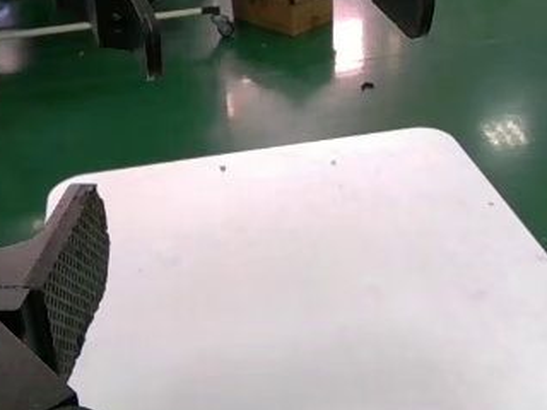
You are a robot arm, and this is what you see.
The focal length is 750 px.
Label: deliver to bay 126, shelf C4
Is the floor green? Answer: Yes, the floor is green.
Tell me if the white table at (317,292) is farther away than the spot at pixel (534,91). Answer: no
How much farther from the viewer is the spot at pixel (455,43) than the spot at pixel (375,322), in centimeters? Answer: 207cm
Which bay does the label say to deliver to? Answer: Bay 126
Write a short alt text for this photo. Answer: A bare white tabletop with rounded corners above a shiny green floor, with dark gripper parts at the edges.
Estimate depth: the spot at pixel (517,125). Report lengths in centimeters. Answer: 236cm
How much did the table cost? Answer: The photo can't show that.
